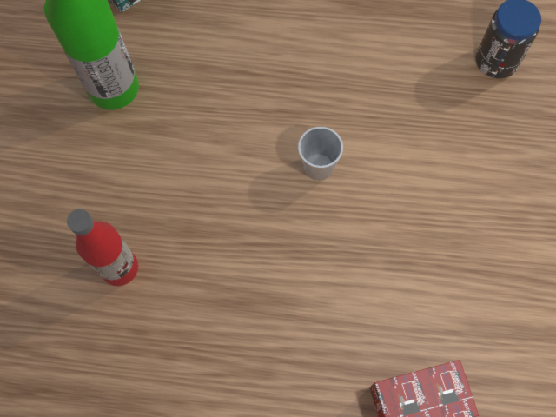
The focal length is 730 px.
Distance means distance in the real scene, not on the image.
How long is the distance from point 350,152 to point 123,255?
40.4 centimetres

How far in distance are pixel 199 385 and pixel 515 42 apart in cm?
70.7

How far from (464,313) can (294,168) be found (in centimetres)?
34.9

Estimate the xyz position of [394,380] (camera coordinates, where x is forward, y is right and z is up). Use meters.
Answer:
(1.006, 0.160, -0.235)

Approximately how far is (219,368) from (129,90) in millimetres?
475

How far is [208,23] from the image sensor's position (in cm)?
128.5

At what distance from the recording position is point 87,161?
3.941 feet

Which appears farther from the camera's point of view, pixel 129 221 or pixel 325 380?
pixel 129 221

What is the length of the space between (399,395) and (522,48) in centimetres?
56.8

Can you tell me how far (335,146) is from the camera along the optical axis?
1145mm

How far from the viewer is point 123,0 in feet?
4.17

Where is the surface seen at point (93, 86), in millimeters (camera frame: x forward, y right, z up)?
(1158, -291, 193)

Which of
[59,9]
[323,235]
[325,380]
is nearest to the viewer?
[59,9]

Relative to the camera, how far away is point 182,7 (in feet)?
4.25

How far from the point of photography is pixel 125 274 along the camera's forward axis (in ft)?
3.59

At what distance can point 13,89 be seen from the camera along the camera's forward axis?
124.8cm

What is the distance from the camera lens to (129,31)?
1.28 m

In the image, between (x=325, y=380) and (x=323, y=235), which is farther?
(x=323, y=235)

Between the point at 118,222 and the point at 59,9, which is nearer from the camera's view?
the point at 59,9

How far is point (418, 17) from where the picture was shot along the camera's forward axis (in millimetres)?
1281

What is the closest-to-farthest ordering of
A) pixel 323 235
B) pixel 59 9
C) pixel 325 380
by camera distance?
pixel 59 9 < pixel 325 380 < pixel 323 235

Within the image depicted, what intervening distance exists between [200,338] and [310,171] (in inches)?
12.04

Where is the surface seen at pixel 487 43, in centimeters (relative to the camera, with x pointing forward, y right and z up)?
(117.6, 33.5, 26.3)
